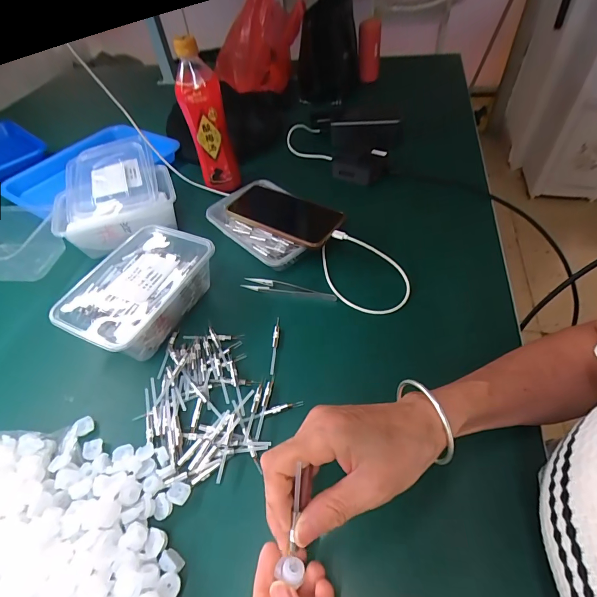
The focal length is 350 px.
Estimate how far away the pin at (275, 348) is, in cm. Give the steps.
Opposite edges: (278, 317), (271, 377)
True size parallel to the image plane: about 6.8 cm
Apparent size = sqrt((278 - 271)^2 + (377 - 317)^2) = 60 px
Distance from the camera = focal length * true size / apparent size = 350 * 6.8 / 60 = 39.7 cm
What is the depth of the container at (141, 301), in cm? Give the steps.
Opposite edges: (185, 232), (91, 344)
True size parallel to the image plane: about 17.5 cm
Apparent size = sqrt((185 - 91)^2 + (344 - 232)^2) = 146 px
Distance from the camera = focal length * true size / apparent size = 350 * 17.5 / 146 = 42.0 cm
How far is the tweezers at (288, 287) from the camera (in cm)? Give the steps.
Opposite edges: (240, 284), (336, 298)
True size parallel to the image plane: about 12.4 cm
Apparent size = sqrt((336 - 240)^2 + (298 - 284)^2) = 97 px
Distance from the camera = focal length * true size / apparent size = 350 * 12.4 / 97 = 44.7 cm
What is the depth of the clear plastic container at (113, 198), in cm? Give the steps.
Opposite edges: (55, 198), (176, 198)
True size parallel to the image plane: about 19.1 cm
Apparent size = 176 - 55 = 121 px
Distance from the camera = focal length * true size / apparent size = 350 * 19.1 / 121 = 55.2 cm
